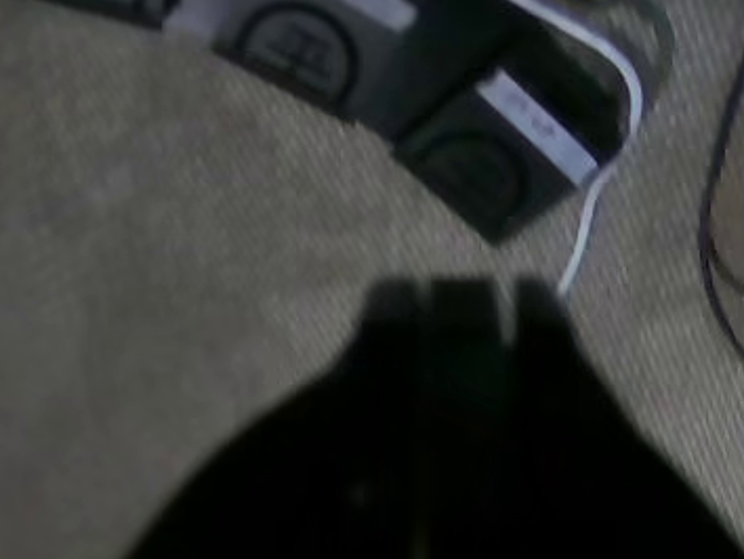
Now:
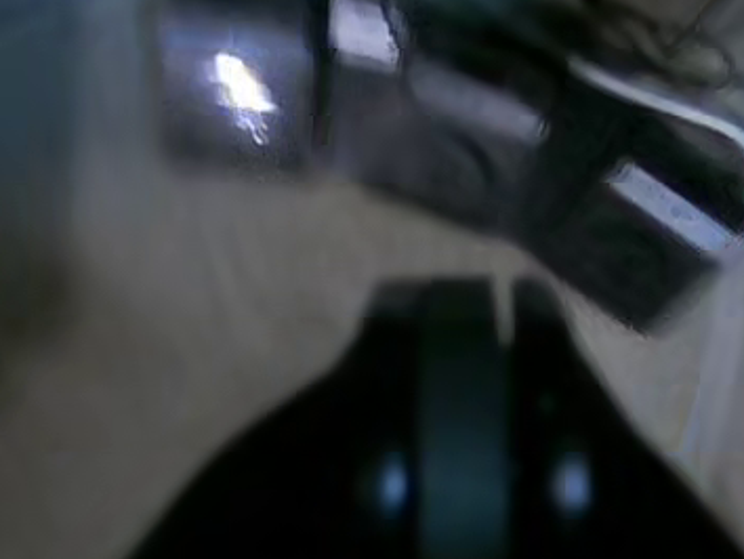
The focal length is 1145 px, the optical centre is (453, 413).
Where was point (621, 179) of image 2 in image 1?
[488, 85]
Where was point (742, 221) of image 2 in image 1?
[608, 148]
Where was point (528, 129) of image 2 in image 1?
[401, 20]
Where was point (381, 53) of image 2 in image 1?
out of view
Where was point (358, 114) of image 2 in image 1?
out of view
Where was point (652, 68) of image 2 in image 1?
out of view
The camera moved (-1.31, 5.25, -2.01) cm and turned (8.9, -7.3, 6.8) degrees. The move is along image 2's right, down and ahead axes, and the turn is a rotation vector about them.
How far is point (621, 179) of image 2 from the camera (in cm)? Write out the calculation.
Same point in image 1: (488, 85)
Lens distortion: small
Corrected for the turn = (488, 85) rotated by (-8.9, 7.3, -6.8) degrees = (604, 258)
Shift in y = 258 − 179 = 79 px
Pixels from centre = 258 − 413 = -155 px
Depth = (focal length × move down − pixels from centre × move ahead) ÷ shift = (1145 × 5.25 − (-155) × (-2.01)) ÷ 79 = (6011.25 − 311.55) ÷ 79 = 5699.7 ÷ 79 = 72.1 cm
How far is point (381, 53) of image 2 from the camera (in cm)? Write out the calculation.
Same point in image 1: out of view, so can't triangulate
Depth by eye ≈ 69.4 cm
